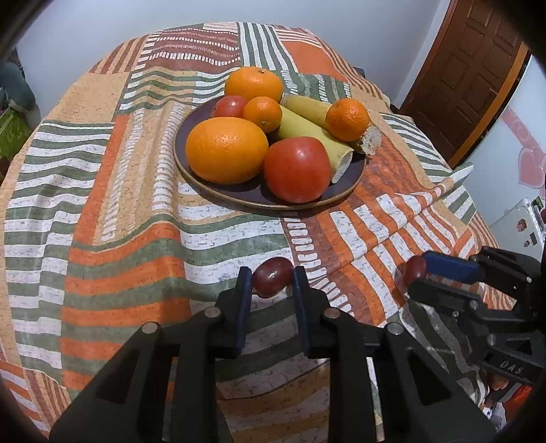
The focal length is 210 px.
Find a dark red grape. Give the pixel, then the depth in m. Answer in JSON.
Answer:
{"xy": [272, 277], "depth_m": 0.113}

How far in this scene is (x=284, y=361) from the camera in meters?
0.096

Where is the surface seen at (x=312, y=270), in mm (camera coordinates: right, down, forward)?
(25, 33, 133)

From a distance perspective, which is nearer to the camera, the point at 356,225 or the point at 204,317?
the point at 204,317

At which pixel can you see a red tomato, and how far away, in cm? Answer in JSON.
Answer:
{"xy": [296, 169], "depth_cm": 12.6}

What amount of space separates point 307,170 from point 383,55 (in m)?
1.855

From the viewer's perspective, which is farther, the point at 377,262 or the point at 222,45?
the point at 222,45

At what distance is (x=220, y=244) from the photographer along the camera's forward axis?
0.443ft

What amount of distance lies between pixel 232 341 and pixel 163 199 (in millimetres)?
105

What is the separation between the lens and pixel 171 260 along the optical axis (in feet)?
0.359

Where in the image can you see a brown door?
(478, 68)

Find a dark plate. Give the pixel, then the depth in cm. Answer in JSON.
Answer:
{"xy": [355, 177], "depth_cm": 17.4}

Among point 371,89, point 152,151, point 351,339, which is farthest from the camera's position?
point 371,89

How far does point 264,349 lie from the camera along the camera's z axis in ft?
0.327

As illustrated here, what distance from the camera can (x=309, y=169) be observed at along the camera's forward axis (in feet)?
0.419

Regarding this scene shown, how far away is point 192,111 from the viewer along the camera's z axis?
7.87 inches

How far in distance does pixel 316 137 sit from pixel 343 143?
0.076ft

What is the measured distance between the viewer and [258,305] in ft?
0.379

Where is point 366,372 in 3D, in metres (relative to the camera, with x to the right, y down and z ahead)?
(0.027, 0.045, 0.045)

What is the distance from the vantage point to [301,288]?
0.096 meters

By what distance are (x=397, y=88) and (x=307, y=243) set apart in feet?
7.317
